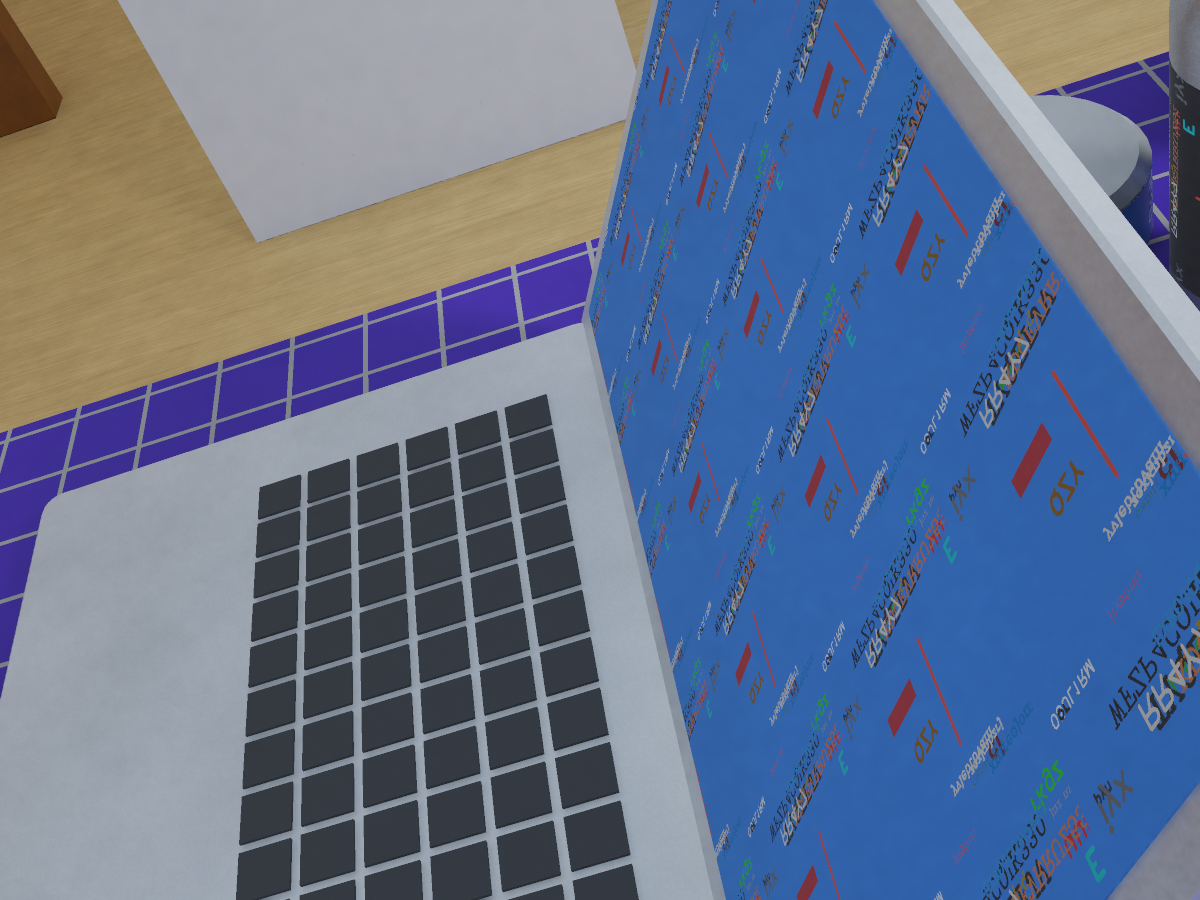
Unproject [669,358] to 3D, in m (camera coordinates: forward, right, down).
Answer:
(0.396, 0.020, -0.027)

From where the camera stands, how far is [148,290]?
7.371 ft

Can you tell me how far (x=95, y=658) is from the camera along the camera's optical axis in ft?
1.52

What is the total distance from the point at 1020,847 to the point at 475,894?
190 millimetres

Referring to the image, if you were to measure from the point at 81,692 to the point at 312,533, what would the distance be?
91 millimetres

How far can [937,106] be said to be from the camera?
239 millimetres

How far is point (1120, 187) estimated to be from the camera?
444 millimetres

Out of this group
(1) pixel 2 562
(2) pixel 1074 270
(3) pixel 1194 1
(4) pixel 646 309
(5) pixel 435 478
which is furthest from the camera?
(1) pixel 2 562

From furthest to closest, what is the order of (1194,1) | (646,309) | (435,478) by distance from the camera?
(435,478)
(646,309)
(1194,1)

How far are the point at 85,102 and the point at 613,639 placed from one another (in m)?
2.80

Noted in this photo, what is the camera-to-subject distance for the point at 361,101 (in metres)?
2.10

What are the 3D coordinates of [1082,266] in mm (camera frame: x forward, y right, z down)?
(194, 69, -26)

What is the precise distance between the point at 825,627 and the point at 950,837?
0.201ft

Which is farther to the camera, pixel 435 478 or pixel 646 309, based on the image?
pixel 435 478

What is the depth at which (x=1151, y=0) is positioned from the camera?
199.6 cm

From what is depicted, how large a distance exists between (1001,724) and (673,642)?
175 millimetres

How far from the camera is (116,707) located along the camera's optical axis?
0.44 m

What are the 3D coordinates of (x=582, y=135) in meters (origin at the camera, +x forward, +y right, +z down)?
(2.192, -0.028, -0.505)

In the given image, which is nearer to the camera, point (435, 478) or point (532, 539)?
point (532, 539)

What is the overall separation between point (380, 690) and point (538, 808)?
0.235ft

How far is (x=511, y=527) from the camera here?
0.45 meters

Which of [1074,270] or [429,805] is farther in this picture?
[429,805]

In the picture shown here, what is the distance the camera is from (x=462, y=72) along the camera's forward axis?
6.861 feet
